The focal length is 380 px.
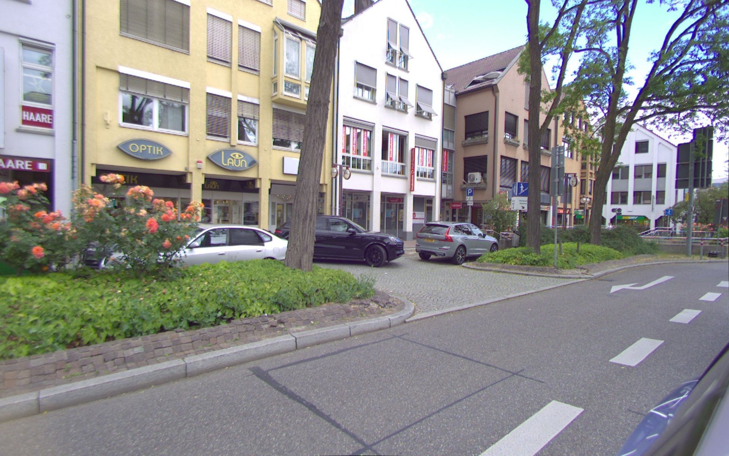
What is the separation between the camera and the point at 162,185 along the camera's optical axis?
699 inches

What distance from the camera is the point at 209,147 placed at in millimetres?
16839

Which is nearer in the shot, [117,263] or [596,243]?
[117,263]

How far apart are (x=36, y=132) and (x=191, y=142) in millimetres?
5073

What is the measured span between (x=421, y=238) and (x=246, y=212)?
37.3 ft

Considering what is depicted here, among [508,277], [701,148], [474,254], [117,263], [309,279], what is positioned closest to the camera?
[117,263]

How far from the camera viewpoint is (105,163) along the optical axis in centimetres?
1432

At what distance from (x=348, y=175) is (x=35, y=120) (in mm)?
12240

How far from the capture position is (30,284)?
449 cm

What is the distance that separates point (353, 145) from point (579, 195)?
28212mm

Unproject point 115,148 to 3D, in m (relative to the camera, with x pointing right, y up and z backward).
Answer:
(-9.38, 2.79, -14.52)

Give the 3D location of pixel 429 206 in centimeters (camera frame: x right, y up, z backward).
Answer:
(598, 139, -3233)

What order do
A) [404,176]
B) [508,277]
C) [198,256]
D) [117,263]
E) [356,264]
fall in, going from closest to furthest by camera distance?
[117,263] → [198,256] → [508,277] → [356,264] → [404,176]

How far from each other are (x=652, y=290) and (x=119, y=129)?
58.8ft

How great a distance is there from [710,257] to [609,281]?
11698mm

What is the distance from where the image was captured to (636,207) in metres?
50.6

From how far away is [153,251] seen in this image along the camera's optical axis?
4992 millimetres

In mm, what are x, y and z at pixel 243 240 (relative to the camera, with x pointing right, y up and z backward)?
(-2910, -399, -9454)

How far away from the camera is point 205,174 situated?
17.6 meters

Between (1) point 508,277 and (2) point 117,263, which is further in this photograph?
(1) point 508,277

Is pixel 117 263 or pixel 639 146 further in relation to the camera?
pixel 639 146

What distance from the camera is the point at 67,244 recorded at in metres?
4.96

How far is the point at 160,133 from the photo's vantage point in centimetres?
1552
